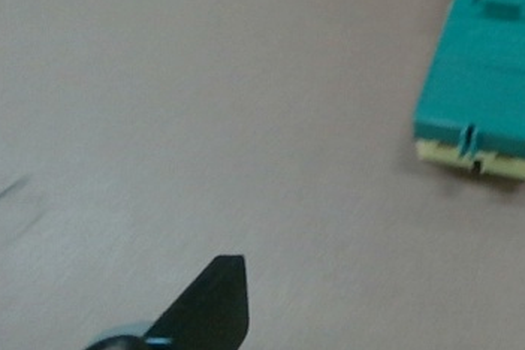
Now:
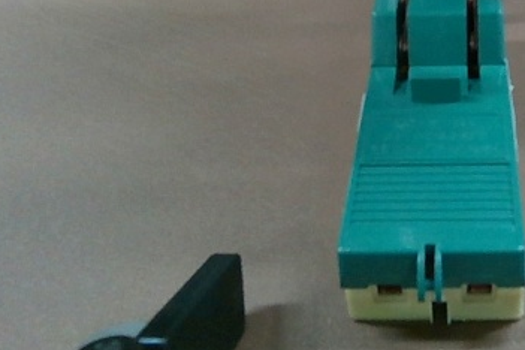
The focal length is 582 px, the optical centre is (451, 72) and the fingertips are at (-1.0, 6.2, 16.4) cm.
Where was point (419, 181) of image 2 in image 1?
[475, 78]
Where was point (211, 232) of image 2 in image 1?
[336, 81]
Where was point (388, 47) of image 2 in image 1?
out of view
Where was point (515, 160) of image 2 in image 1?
out of view
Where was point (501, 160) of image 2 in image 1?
out of view
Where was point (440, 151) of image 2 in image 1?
[494, 58]
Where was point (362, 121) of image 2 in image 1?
[446, 25]
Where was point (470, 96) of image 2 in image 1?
out of view
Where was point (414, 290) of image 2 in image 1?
[457, 151]
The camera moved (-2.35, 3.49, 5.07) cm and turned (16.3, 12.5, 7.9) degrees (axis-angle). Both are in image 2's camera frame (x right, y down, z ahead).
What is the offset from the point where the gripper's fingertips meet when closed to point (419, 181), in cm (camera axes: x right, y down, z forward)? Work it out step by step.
Same point in image 1: (475, 78)
Lens distortion: small
Corrected for the turn = (475, 78) rotated by (-16.3, -12.5, -7.9) degrees = (357, 256)
Disparity in y = 256 - 181 = 75 px
Pixels from centre = 256 - 72 = 184 px
Depth = (focal length * move down - pixels from centre * move ahead) / disparity = (582 * 3.49 - 184 * 5.07) / 75 = (2031.18 - 932.88) / 75 = 1098.3 / 75 = 14.6 cm
Right of the camera = (x - centre x) * depth / focal length = (419 - 451) * 14.6 / 582 = -0.8 cm
Down from the camera = (y - centre y) * depth / focal length = (181 - 72) * 14.6 / 582 = 2.7 cm
Offset = (right, down, depth) - fingertips = (-0.8, 2.7, 14.6) - (-1.0, 6.2, 16.4) = (0.2, -3.5, -1.8) cm
If I closed now, would that point be between the fingertips? no
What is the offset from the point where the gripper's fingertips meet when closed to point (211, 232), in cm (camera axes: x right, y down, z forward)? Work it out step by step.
Same point in image 1: (336, 81)
Lens distortion: small
Corrected for the turn = (336, 81) rotated by (-16.3, -12.5, -7.9) degrees = (200, 287)
Disparity in y = 287 - 232 = 55 px
Pixels from centre = 287 - 72 = 215 px
Depth = (focal length * move down - pixels from centre * move ahead) / disparity = (582 * 3.49 - 215 * 5.07) / 55 = (2031.18 - 1090.05) / 55 = 941.13 / 55 = 17.1 cm
Right of the camera = (x - centre x) * depth / focal length = (211 - 451) * 17.1 / 582 = -7.1 cm
Down from the camera = (y - centre y) * depth / focal length = (232 - 72) * 17.1 / 582 = 4.7 cm
Offset = (right, down, depth) - fingertips = (-7.1, 4.7, 17.1) - (-1.0, 6.2, 16.4) = (-6.1, -1.5, 0.7) cm
If I closed now, would that point be between the fingertips? no
